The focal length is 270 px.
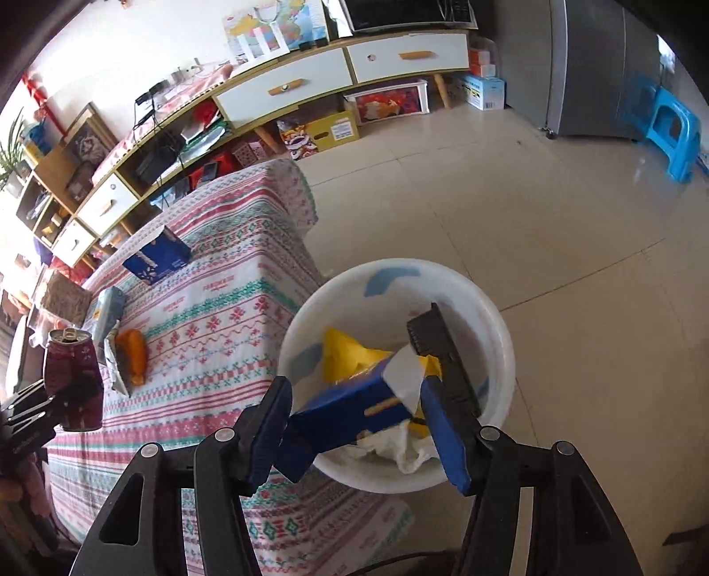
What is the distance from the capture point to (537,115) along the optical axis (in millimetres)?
684

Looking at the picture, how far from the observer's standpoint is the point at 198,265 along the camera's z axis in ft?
0.933

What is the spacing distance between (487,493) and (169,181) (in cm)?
133.0

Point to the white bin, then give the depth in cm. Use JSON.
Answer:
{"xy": [500, 336], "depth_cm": 17.8}

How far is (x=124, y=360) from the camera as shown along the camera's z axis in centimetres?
23.8

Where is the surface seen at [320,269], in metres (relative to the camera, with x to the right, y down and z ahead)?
(-0.087, -0.103, 0.649)

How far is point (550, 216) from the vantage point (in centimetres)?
56.1

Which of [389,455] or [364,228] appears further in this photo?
[364,228]

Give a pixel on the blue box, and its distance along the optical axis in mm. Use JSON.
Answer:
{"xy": [345, 412], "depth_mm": 106}

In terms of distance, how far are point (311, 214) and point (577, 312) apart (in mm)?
609

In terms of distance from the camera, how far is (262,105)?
72.9 cm

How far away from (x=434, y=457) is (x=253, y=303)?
0.675 feet

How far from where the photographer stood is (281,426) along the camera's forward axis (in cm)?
8.9

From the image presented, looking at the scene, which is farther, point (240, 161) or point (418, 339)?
point (240, 161)

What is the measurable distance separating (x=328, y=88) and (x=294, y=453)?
107.1 cm

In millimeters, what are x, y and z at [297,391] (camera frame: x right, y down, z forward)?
(-50, 68, 223)

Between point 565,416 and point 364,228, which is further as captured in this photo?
point 364,228

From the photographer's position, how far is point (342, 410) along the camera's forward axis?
0.106 meters

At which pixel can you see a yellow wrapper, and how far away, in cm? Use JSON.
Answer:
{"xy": [350, 354], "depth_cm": 23.0}

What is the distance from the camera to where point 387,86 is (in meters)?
0.795
